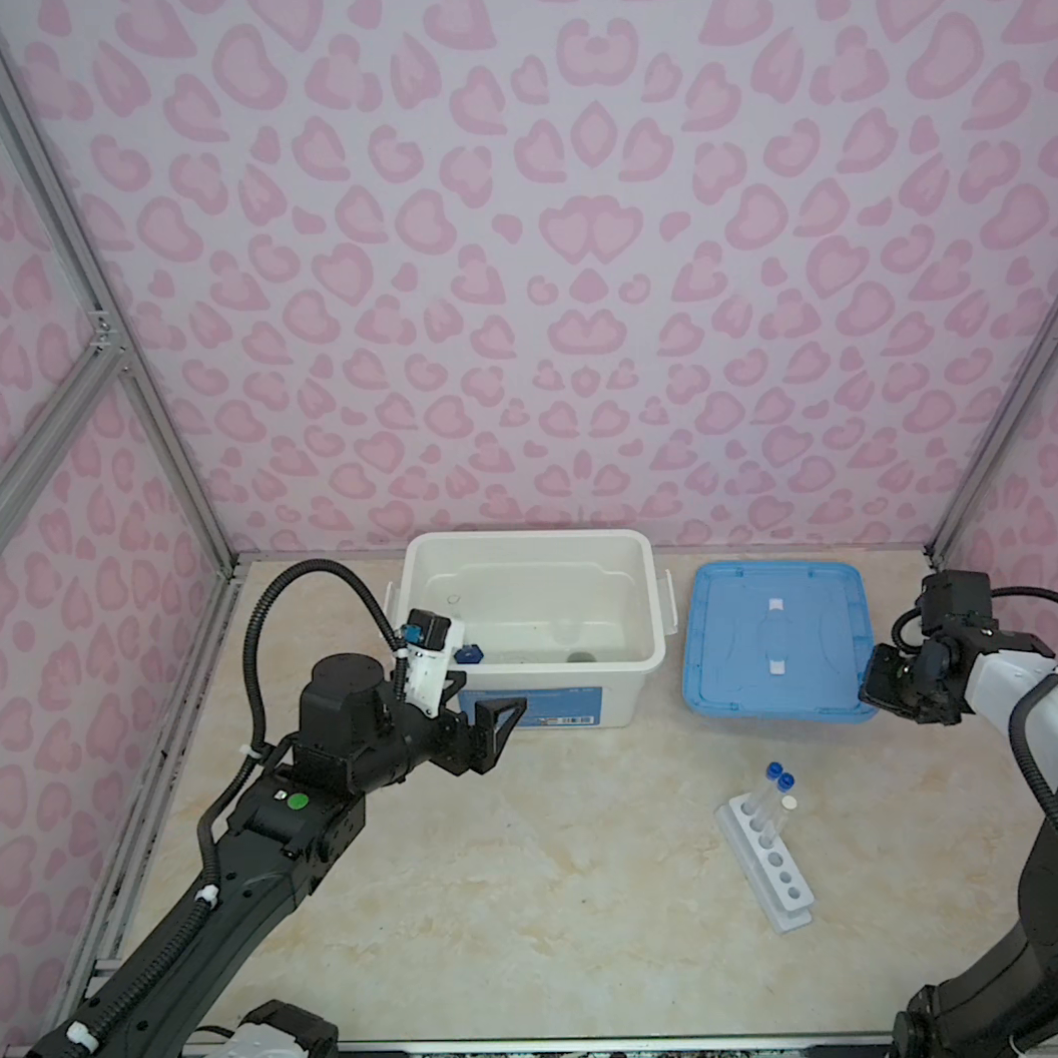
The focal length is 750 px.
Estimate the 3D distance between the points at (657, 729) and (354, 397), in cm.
62.2
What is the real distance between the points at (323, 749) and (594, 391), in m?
0.670
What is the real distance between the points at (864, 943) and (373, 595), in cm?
66.7
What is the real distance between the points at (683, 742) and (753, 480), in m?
0.434
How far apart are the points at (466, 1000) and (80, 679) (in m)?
0.596
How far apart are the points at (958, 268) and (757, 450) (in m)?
0.329
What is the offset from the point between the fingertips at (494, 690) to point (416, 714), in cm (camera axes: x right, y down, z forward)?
-6.4, 1.2, -9.4
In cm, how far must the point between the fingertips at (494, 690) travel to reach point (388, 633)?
16.0
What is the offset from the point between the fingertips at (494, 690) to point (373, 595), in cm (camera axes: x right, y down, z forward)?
-9.4, -9.4, -13.5
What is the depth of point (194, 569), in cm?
119.6
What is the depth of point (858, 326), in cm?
97.4
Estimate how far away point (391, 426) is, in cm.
108.1
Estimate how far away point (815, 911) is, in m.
0.854
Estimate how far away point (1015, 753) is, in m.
0.496
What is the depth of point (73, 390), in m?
0.854
